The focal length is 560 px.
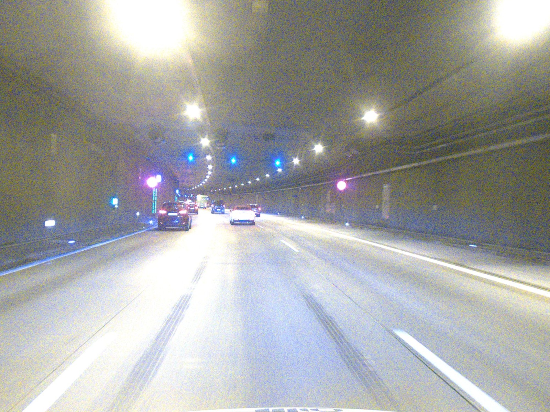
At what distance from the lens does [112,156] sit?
29.4 m

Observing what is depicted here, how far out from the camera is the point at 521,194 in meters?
18.7

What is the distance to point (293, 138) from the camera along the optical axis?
3606 cm

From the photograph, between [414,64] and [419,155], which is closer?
[414,64]

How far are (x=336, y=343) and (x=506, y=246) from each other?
1531 cm

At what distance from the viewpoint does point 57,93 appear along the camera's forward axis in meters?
19.0

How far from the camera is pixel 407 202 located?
30.7 meters

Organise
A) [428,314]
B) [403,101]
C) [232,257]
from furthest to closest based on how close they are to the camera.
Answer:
1. [403,101]
2. [232,257]
3. [428,314]

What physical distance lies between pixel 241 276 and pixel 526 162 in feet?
37.6

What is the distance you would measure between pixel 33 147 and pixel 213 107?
701cm

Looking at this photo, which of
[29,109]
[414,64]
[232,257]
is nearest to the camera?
[414,64]

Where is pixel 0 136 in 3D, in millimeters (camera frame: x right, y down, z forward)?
(-7592, -1832, 15249)

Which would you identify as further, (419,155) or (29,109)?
(419,155)

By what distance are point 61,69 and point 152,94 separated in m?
3.65

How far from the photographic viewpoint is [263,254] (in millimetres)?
17093

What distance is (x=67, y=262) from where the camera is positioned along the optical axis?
14.2 meters

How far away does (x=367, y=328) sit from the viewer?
7.00 m

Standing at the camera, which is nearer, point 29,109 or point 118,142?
point 29,109

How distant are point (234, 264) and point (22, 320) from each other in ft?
24.8

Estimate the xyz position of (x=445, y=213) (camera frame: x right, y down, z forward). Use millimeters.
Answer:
(7728, 341, 25278)

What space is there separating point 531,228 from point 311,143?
67.3 ft

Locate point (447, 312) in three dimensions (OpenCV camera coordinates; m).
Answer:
(2.49, 1.48, 8.07)

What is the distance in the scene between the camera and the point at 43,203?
19.0m
